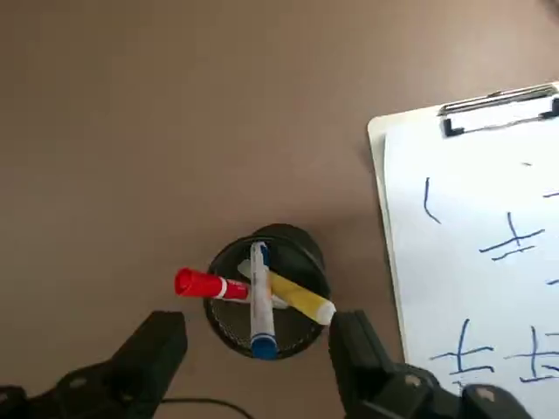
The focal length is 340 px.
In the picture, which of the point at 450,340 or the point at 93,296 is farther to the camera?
the point at 93,296

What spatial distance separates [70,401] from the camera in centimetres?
8.3

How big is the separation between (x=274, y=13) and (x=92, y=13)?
18.1 cm

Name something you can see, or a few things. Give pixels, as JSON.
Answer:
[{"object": "red pen", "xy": [198, 284]}, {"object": "black mesh cup", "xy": [301, 248]}, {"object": "yellow pen", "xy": [301, 298]}, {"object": "blue pen", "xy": [263, 300]}]

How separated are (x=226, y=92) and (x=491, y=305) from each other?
12.49 inches

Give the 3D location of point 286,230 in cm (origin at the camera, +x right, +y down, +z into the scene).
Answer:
(0.3, 1.5, 30.2)

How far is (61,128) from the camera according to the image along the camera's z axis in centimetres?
34.2

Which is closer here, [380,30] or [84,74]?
[380,30]

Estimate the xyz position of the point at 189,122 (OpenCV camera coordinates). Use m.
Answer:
(-0.090, -0.088, 0.327)

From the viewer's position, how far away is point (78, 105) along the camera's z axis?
0.338m

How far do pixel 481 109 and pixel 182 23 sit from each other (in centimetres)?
28.7

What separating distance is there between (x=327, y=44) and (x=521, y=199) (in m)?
0.223

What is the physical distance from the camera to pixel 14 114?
346 mm

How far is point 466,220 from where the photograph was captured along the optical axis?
12.02 inches

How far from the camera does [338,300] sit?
327 mm

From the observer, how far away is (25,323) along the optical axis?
0.365m

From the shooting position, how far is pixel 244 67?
0.317 meters
